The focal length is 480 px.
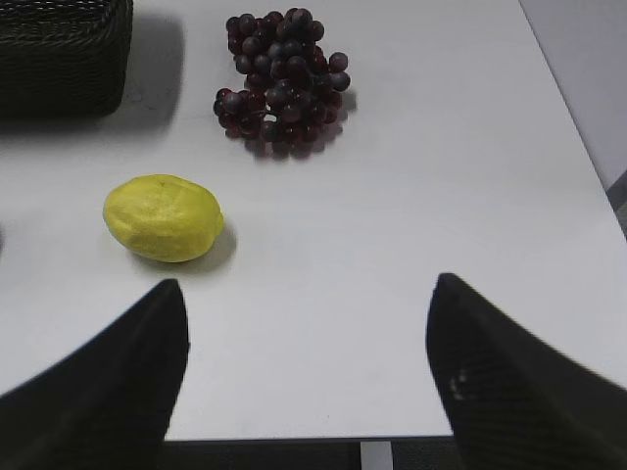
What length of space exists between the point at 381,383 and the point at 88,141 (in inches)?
13.83

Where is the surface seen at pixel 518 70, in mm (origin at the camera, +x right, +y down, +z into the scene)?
(228, -165, 544)

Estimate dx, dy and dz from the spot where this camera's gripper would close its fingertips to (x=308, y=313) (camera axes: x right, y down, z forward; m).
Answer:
(-0.005, 0.047, 0.239)

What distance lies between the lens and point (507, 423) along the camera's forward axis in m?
0.079

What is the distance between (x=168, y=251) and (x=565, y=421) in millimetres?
323

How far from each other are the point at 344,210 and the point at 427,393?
16.5cm

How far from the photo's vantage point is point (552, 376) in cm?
7.6

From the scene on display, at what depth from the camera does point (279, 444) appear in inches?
12.16

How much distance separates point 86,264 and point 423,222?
278 mm

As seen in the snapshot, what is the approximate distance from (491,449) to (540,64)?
56.0 centimetres

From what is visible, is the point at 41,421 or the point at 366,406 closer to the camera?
the point at 41,421

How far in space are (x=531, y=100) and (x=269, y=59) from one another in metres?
0.278

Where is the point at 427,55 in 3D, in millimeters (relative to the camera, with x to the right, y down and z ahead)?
(130, -188, 560)

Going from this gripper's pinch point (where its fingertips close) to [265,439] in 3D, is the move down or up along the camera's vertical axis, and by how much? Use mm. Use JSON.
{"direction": "down", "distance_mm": 116}

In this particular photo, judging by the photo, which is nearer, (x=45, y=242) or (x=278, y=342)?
(x=278, y=342)

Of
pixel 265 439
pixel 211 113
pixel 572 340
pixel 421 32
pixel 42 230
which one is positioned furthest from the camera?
pixel 421 32

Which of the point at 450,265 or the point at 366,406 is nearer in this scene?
the point at 366,406

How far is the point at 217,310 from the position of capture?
36.1 cm

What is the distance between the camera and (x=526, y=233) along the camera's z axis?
1.339 ft

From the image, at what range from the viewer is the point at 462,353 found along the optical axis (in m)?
0.098

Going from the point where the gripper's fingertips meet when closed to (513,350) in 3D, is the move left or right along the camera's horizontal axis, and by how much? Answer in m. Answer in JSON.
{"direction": "right", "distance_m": 0.035}

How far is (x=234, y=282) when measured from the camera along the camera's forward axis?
0.376 metres

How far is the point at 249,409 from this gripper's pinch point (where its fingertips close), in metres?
0.225

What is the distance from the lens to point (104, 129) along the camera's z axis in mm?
477

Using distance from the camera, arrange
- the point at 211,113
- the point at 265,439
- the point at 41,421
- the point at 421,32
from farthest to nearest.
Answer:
the point at 421,32, the point at 211,113, the point at 265,439, the point at 41,421

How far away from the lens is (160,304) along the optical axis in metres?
0.103

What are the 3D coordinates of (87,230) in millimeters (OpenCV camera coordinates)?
(-190, 11, 404)
